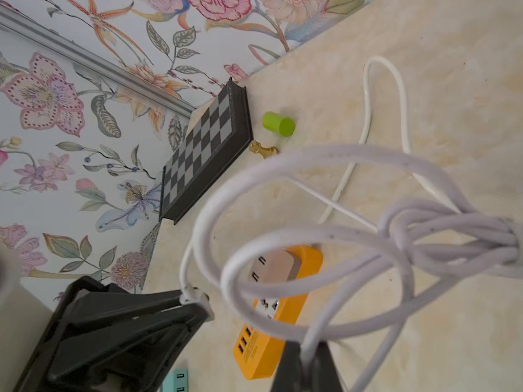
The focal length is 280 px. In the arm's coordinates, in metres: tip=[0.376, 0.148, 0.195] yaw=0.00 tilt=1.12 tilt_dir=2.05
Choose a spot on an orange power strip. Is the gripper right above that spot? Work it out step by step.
Orange power strip: at (255, 351)
Going straight down, the gripper lands at: (469, 349)
Offset right in the image ≈ -0.221 m
Offset up in the image ≈ -0.006 m
Image right, in the arm's axes = (cos(yaw), sin(yaw)) = (cos(0.00), sin(0.00)) = (1.000, 0.000)
Image up, in the arm's axes = (-sin(yaw), cos(yaw)) = (0.000, 1.000)
Move = offset right × image right + offset up × image up = -0.221 × (1.000, 0.000) + (-0.006) × (0.000, 1.000) = (-0.221, -0.006) m
New position = tip + move = (0.376, 0.148) + (-0.221, -0.006) = (0.155, 0.142) m
Distance to move = √((-0.221)² + (-0.006)²) = 0.221 m
Lined up (within 0.02 m)? 0.221 ≥ 0.02, so no
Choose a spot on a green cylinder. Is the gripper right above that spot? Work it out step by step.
Green cylinder: at (275, 123)
Going straight down, the gripper lands at: (469, 349)
Offset right in the image ≈ -0.201 m
Offset up in the image ≈ 0.288 m
Image right, in the arm's axes = (cos(yaw), sin(yaw)) = (cos(0.00), sin(0.00)) = (1.000, 0.000)
Image up, in the arm's axes = (-sin(yaw), cos(yaw)) = (0.000, 1.000)
Move = offset right × image right + offset up × image up = -0.201 × (1.000, 0.000) + 0.288 × (0.000, 1.000) = (-0.201, 0.288) m
New position = tip + move = (0.376, 0.148) + (-0.201, 0.288) = (0.175, 0.436) m
Distance to move = √((-0.201)² + 0.288²) = 0.351 m
Lined up (within 0.02 m)? 0.351 ≥ 0.02, so no
